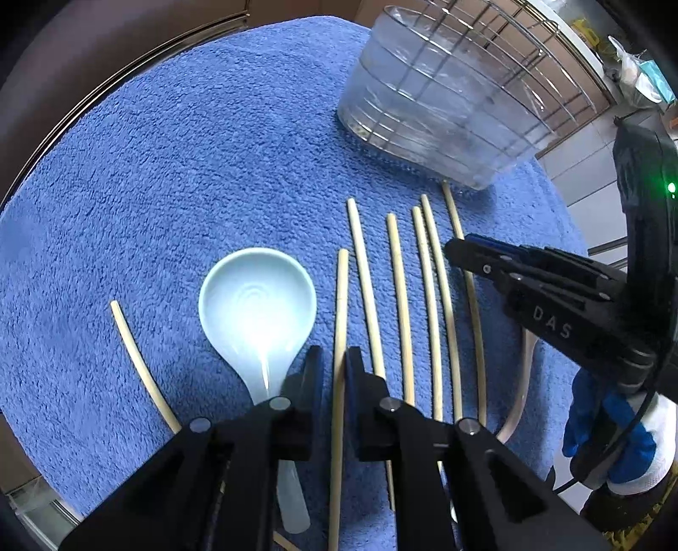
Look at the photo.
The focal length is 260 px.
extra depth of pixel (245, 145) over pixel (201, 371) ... 0.04 m.
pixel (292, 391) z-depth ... 0.09 m.
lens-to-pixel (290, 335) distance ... 0.12 m.
